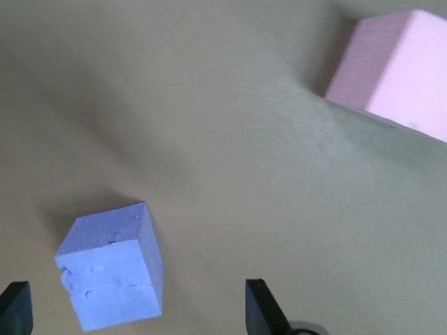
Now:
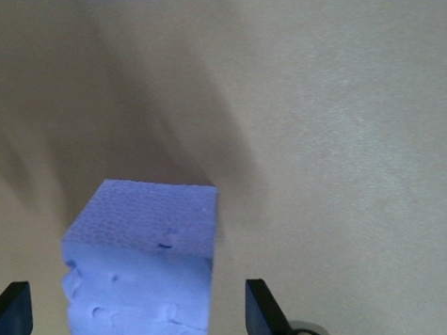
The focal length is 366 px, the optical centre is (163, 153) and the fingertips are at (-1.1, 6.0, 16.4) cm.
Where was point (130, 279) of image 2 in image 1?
[99, 267]
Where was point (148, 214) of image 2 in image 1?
[103, 228]
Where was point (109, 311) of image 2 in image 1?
[94, 291]
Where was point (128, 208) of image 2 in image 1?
[91, 229]
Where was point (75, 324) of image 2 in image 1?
[78, 306]
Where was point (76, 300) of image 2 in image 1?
[73, 290]
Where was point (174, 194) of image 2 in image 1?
[119, 213]
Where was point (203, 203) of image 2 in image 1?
[136, 213]
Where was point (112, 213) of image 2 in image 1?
[82, 234]
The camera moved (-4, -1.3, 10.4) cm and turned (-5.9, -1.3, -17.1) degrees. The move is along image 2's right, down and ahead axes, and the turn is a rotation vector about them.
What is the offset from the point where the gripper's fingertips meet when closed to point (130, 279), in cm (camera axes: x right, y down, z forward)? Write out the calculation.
Match in image 1: (99, 267)
Lens distortion: small
Corrected for the turn = (99, 267) rotated by (5.9, 1.3, 17.1) degrees = (84, 205)
Disparity in y = 205 - 279 = -74 px
Pixels from centre = 205 - 153 = 52 px
Depth = (focal length * move down - pixels from centre * move ahead) / disparity = (366 * (-1.3) - 52 * 10.4) / (-74) = (-475.8 - 540.8) / (-74) = -1016.6 / (-74) = 13.7 cm
Right of the camera = (x - centre x) * depth / focal length = (130 - 163) * 13.7 / 366 = -1.2 cm
Down from the camera = (y - centre y) * depth / focal length = (279 - 153) * 13.7 / 366 = 4.7 cm
Offset = (right, down, depth) - fingertips = (-1.2, 4.7, 13.7) - (-1.1, 6.0, 16.4) = (-0.1, -1.3, -2.7) cm
Is that point where the fingertips would close? maybe
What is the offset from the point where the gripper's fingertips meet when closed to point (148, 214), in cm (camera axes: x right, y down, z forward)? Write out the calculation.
Match in image 1: (103, 228)
Lens distortion: small
Corrected for the turn = (103, 228) rotated by (5.9, 1.3, 17.1) degrees = (99, 170)
Disparity in x = 99 - 148 = -49 px
Pixels from centre = 99 - 163 = -64 px
Depth = (focal length * move right - pixels from centre * move ahead) / disparity = (366 * (-4) - (-64) * 10.4) / (-49) = (-1464 - (-665.6)) / (-49) = -798.4 / (-49) = 16.3 cm
Right of the camera = (x - centre x) * depth / focal length = (148 - 163) * 16.3 / 366 = -0.7 cm
Down from the camera = (y - centre y) * depth / focal length = (214 - 153) * 16.3 / 366 = 2.7 cm
Offset = (right, down, depth) - fingertips = (-0.7, 2.7, 16.3) - (-1.1, 6.0, 16.4) = (0.4, -3.3, -0.1) cm
Is that point where the fingertips would close? no
